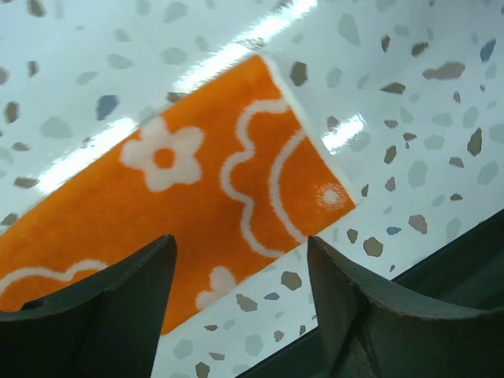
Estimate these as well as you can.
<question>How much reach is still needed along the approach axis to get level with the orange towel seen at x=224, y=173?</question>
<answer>~0.063 m</answer>
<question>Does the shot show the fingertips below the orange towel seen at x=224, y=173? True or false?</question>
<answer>true</answer>
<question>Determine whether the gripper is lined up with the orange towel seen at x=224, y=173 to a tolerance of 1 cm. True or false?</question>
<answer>false</answer>
